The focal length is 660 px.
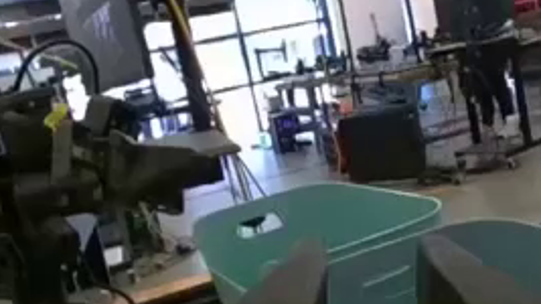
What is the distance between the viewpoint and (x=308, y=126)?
578.6cm

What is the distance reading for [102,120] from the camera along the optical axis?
2.187 feet

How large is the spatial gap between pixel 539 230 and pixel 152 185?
35.2 cm

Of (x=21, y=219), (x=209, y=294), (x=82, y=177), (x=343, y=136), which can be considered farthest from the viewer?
(x=343, y=136)

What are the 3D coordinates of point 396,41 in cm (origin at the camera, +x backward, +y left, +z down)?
(-574.5, -111.9, -97.7)

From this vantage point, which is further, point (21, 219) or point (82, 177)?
point (21, 219)

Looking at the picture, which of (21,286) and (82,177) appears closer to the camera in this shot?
(82,177)

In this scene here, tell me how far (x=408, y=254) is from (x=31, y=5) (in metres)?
5.406

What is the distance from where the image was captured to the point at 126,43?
1173mm

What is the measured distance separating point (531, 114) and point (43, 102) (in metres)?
6.036

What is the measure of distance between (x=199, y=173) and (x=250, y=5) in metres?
5.240

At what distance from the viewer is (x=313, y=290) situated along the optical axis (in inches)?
3.21

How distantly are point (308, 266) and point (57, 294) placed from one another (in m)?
0.702

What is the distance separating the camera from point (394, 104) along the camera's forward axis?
5293mm

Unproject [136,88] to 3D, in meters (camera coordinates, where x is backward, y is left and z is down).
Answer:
(-1.218, 0.241, -0.117)

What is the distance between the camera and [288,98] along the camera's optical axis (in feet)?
18.990

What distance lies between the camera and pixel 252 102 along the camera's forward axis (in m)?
5.731

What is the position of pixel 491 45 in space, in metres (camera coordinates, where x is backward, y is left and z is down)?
(-4.893, -1.688, -0.811)

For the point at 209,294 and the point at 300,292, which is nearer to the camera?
the point at 300,292

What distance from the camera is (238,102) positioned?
5792mm

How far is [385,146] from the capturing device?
207.86 inches

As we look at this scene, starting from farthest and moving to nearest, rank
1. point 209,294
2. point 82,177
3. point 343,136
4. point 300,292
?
point 343,136 > point 209,294 > point 82,177 > point 300,292

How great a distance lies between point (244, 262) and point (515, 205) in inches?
136.20
